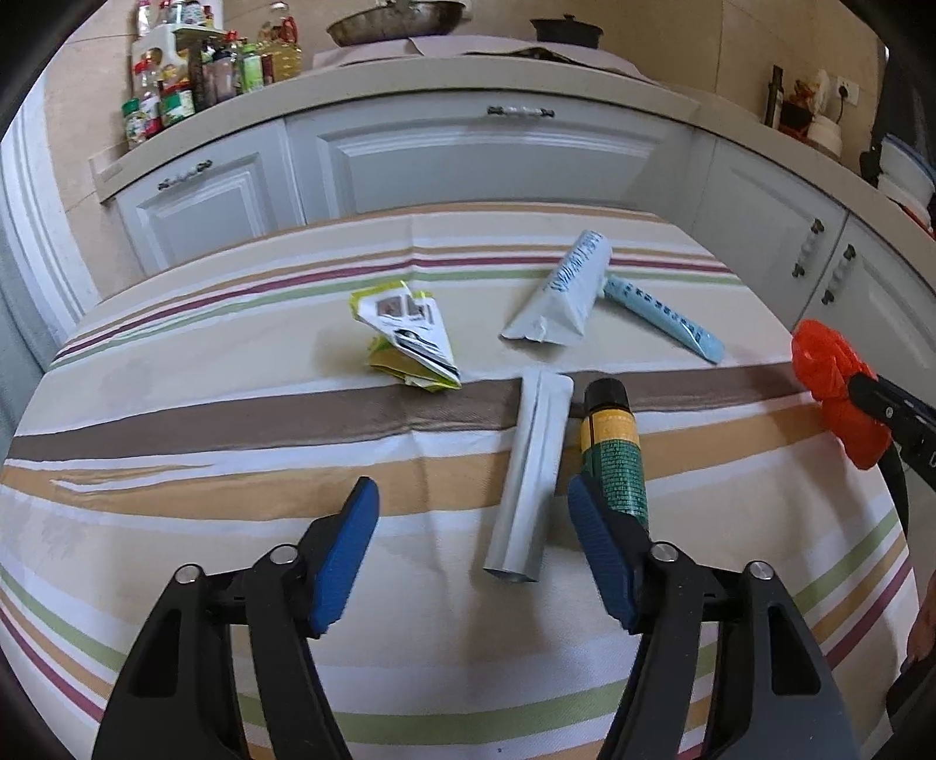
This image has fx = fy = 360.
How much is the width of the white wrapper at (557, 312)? roughly 3.1 cm
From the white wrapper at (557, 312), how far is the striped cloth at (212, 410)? About 19.2 cm apart.
